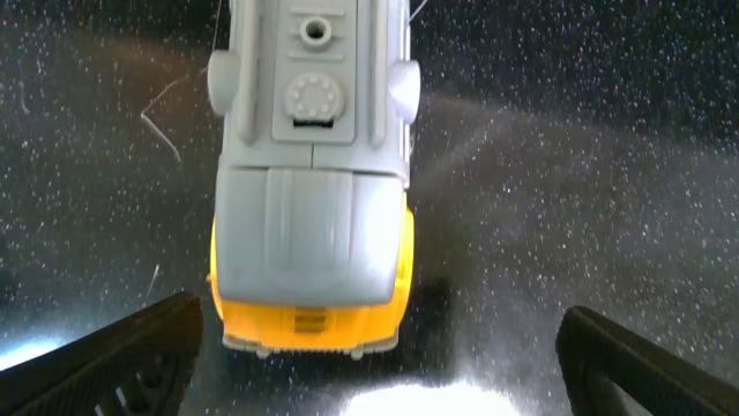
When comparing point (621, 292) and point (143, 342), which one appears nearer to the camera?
point (143, 342)

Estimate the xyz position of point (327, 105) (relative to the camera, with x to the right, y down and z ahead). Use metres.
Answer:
(-0.007, -0.021, 0.075)

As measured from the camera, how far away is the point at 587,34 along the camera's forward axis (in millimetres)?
169

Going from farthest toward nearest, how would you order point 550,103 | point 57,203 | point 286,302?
1. point 550,103
2. point 57,203
3. point 286,302

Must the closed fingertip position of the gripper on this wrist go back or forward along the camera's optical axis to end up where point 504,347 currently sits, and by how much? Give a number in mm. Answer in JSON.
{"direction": "forward", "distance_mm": 49}

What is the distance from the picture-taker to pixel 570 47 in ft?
0.548

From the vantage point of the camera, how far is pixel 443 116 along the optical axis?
6.17 inches

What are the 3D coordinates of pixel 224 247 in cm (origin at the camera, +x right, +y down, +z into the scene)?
(-2.7, 0.8, 7.5)

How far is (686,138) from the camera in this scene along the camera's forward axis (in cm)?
16.6

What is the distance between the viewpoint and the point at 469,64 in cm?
16.1

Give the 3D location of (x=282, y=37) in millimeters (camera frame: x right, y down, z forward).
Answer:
(-17, -36, 79)

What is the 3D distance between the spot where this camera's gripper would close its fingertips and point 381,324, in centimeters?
0.8

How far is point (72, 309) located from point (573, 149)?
20.6 cm

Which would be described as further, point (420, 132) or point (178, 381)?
point (420, 132)

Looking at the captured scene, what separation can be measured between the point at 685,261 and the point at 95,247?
0.236 m

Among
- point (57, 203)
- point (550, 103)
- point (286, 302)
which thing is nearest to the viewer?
point (286, 302)

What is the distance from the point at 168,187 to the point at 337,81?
0.314 ft

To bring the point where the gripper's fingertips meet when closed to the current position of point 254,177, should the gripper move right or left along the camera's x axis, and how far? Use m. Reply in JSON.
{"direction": "left", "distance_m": 0.022}

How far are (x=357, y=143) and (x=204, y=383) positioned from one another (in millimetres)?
109

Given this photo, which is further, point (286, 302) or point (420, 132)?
point (420, 132)

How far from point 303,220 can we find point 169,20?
129 millimetres

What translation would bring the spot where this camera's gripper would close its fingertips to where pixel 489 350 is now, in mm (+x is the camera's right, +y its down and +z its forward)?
(49, 19, 48)

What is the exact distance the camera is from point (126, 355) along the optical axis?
7.9 cm

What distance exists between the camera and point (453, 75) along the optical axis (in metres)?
0.160

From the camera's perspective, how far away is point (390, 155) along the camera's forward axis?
0.079m

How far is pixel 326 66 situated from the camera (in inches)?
3.08

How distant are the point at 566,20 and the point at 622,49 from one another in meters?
0.029
